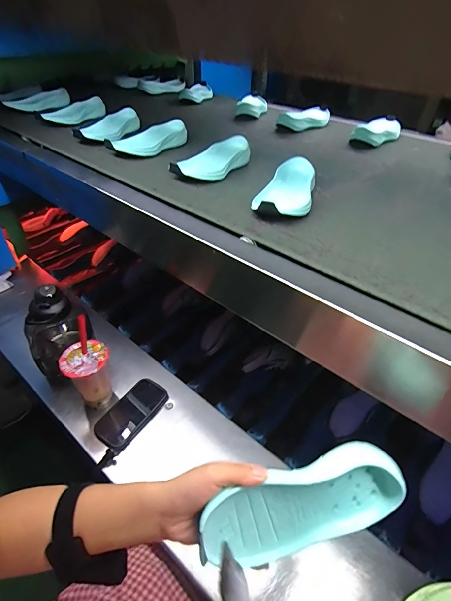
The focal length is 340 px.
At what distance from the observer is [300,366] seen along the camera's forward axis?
835mm

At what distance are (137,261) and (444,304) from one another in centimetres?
92.3

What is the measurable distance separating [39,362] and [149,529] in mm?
524

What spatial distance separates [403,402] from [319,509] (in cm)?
19.3

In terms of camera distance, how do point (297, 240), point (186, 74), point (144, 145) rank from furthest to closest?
1. point (186, 74)
2. point (144, 145)
3. point (297, 240)

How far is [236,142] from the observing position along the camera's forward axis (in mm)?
680

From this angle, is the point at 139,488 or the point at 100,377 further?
the point at 100,377

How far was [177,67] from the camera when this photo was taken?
123.4 cm

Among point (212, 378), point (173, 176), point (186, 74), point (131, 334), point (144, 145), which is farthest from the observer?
point (186, 74)

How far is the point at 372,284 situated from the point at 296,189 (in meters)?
0.23

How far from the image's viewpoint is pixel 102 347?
2.219 ft

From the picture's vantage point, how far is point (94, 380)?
710mm

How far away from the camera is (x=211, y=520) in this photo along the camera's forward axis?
1.001ft

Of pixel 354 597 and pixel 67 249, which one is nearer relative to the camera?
pixel 354 597

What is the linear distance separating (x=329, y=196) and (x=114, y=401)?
0.61 meters

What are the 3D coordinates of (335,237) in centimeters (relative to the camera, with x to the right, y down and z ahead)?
(15.6, -8.9, 48.1)

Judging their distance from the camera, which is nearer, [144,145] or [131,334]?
[144,145]

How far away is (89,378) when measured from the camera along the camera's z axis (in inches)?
27.85

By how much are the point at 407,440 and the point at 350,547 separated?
30.8 centimetres

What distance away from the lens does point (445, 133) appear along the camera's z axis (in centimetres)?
125.8

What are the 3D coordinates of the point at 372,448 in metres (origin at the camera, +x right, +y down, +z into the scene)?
(0.148, 0.149, 0.340)

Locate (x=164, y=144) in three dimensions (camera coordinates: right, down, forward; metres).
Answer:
(-0.134, -0.343, 0.742)

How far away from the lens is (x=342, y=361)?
513 millimetres
